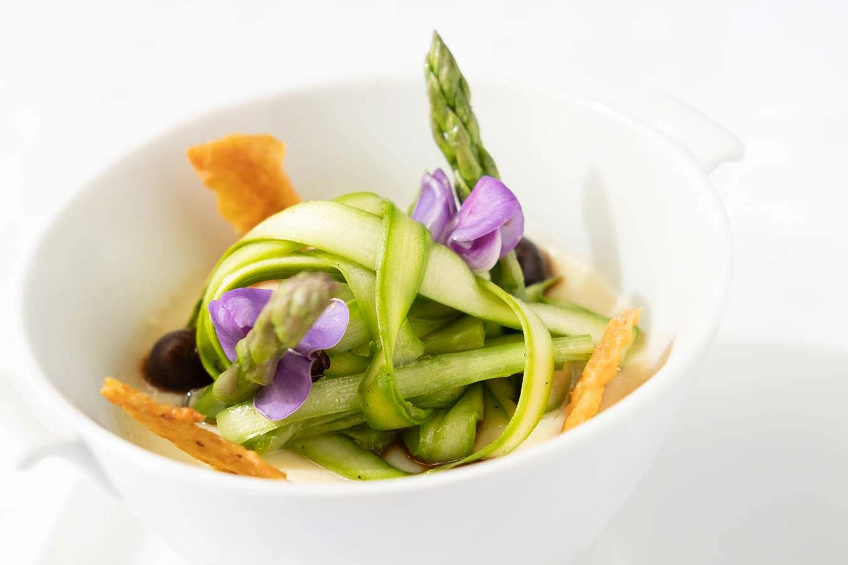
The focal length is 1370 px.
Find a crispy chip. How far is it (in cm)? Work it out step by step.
Position in the image: (188, 432)
Endpoints: (102, 386), (283, 479)
Size in the image = √((283 − 102)² + (479 − 386)²) = 203 px
Real size ≈ 3.5 cm
Distance = focal length × real size / size in the image = 1370 × 3.5 / 203 = 23.6 cm
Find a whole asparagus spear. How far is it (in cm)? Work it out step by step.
Position in the image: (462, 140)
Endpoints: (434, 31), (512, 292)
Size in the image = √((512 − 434)² + (292 − 31)²) = 272 px
Real size ≈ 5.6 cm
Distance = focal length × real size / size in the image = 1370 × 5.6 / 272 = 28.2 cm
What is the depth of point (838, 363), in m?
0.304
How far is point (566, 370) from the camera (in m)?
0.267
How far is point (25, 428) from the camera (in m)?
0.234
